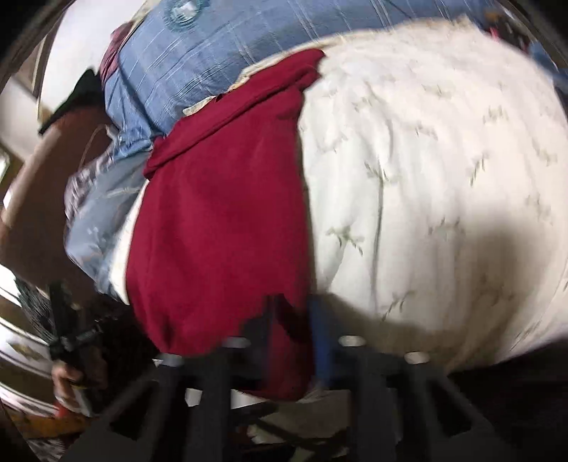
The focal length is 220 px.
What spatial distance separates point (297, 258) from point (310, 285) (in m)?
0.018

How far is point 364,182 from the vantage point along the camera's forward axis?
0.121 meters

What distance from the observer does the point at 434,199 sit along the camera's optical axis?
0.098 m

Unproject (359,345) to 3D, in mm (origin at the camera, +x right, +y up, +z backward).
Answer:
(27, -39, -73)

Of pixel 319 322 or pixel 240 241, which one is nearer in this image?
pixel 319 322

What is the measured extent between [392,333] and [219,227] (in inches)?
5.91

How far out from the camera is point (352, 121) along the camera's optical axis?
5.52 inches

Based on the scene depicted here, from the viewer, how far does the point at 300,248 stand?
13.2 cm

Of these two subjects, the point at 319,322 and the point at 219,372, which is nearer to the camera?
the point at 219,372

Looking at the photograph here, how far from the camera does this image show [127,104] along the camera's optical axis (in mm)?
484

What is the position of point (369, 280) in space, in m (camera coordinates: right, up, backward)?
(0.044, -0.020, -0.109)

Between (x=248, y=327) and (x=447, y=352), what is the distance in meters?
0.102

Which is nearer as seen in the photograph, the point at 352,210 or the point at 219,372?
the point at 219,372

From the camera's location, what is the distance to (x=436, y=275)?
0.299 feet

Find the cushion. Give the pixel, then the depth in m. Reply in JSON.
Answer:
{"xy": [444, 160], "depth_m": 0.098}

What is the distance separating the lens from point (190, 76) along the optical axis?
0.412 m

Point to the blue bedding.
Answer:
[220,53]

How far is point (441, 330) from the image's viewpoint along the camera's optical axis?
84 mm

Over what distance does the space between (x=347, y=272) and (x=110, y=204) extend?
0.676 meters
